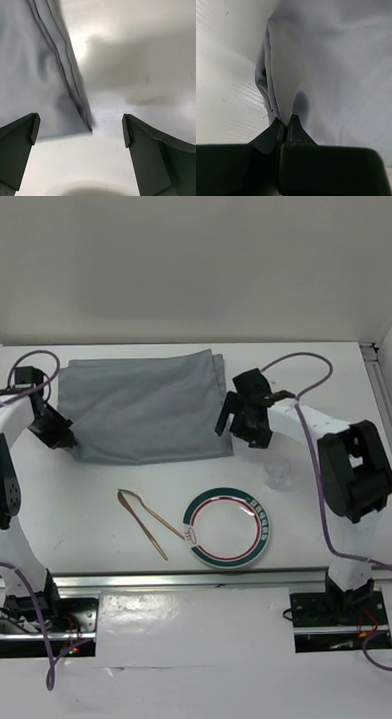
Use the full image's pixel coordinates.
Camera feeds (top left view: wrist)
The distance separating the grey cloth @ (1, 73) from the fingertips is 116 millimetres.
